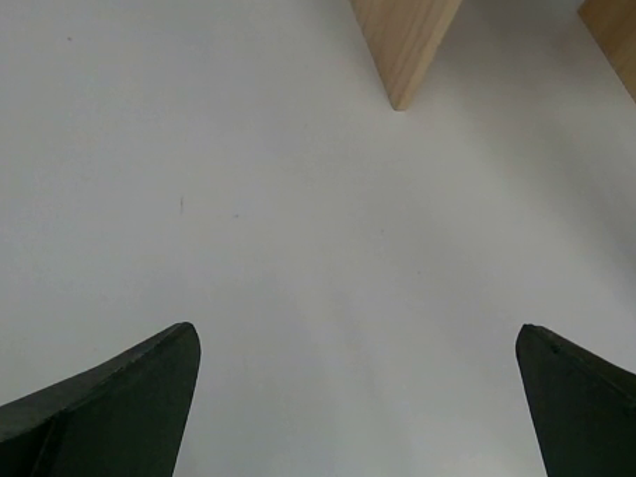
i need the depth for the white table @ (339, 211)
Report lengths in cm. Answer: approximately 51.5 centimeters
Between the white table @ (339, 211) and the point at (100, 393), how far is it? Report lengths in cm. Answer: approximately 42.5 centimeters
what is distance of the point at (219, 291) to the camera
Report lengths in cm. Answer: approximately 44.6 centimeters
I need to know: is the point at (325, 59) over 80 centimeters from the camera? Return a boolean. Answer: false
Depth-wise, the point at (100, 393) or the point at (517, 269): which comes first? Answer: the point at (100, 393)
